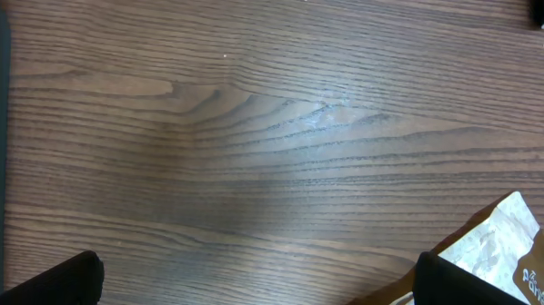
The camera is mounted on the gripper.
Input: The bag at [508, 245]: how far in front of the fingers, along the direction the hand points? I need it in m. Digits only.
Output: 0.138
Input: From the wrist camera, does the bag at [508, 245] show up left or right of the gripper?
Output: right
